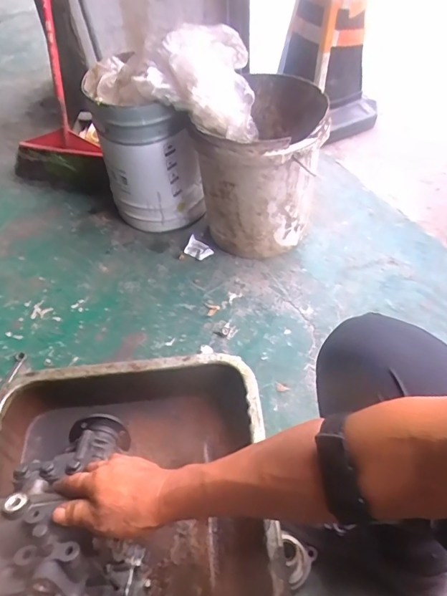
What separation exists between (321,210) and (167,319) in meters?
0.503

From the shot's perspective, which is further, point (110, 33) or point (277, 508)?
point (110, 33)

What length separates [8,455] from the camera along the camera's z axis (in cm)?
71.7

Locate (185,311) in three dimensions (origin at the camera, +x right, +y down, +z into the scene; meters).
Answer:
(-0.082, 0.030, 0.966)

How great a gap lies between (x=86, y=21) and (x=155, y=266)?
0.647 meters

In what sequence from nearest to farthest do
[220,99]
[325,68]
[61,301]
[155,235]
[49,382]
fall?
[49,382] < [220,99] < [61,301] < [155,235] < [325,68]

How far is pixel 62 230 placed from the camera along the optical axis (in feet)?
3.664

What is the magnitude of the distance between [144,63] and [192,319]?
1.745 feet

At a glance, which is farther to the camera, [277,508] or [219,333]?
[219,333]

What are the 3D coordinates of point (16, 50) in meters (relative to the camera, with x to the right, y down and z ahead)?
(-0.832, -0.997, 1.783)

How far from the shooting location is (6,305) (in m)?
1.022

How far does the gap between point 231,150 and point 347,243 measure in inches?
15.87

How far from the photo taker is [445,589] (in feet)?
1.879

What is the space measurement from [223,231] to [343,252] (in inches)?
11.41

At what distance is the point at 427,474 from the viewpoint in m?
0.273

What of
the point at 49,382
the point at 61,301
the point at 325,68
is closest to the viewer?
the point at 49,382

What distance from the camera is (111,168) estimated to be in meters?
1.005

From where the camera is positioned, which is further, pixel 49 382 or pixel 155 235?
pixel 155 235

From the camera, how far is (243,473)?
1.161ft

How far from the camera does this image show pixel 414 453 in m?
0.278

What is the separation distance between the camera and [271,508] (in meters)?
0.347

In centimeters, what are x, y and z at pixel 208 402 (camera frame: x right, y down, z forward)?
(-2.8, 18.9, 79.9)

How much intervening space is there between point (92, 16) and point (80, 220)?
1.651 ft
